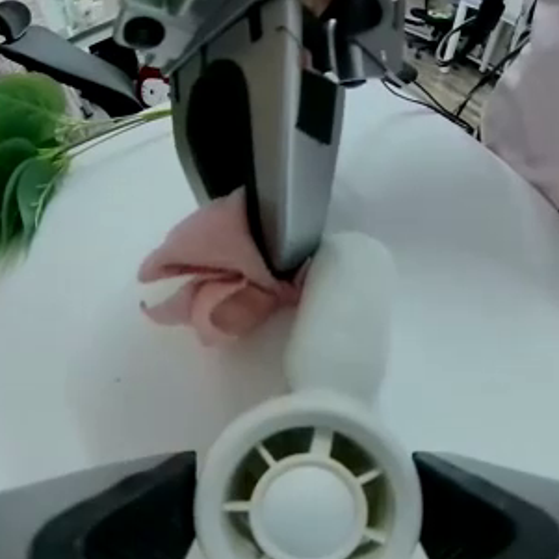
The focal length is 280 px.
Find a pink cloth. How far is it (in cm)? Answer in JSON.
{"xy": [231, 294], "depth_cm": 11.0}
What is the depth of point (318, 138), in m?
0.087
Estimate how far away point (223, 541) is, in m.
0.077
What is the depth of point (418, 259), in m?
0.153
